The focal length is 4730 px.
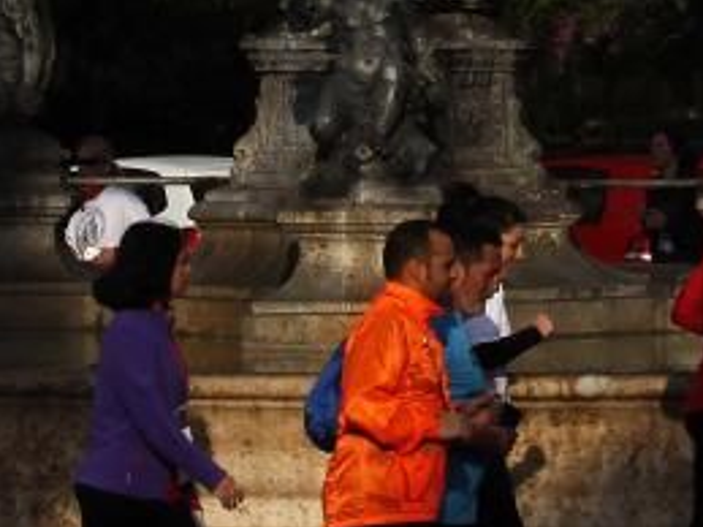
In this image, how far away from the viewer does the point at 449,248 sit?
11804 millimetres

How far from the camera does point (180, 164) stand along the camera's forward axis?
34.3m

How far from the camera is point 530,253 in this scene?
1968 centimetres

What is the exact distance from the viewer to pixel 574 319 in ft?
63.8

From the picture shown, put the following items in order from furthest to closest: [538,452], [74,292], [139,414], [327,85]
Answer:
[74,292] > [327,85] > [538,452] > [139,414]

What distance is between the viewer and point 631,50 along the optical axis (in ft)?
200

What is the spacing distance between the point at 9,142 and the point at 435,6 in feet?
11.5

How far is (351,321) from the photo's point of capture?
1870cm

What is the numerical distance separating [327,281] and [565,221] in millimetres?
1394

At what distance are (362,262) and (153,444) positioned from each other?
22.2ft

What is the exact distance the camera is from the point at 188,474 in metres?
12.2

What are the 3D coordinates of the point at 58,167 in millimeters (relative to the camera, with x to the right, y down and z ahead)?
(-1404, -462, 22646)

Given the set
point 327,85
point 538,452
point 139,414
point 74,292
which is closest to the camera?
point 139,414

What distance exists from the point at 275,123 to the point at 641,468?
5720mm

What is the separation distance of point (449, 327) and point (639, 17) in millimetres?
42406

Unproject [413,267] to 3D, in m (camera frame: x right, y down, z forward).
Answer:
(0.16, 0.01, 11.79)

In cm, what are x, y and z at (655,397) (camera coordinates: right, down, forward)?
(93, 41, 1446)

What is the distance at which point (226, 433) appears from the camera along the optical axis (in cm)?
1449

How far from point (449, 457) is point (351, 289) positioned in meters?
6.64

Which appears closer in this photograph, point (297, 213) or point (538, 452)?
point (538, 452)

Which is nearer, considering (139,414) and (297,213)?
(139,414)

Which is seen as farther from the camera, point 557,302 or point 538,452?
point 557,302

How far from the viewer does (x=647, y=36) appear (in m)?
57.9
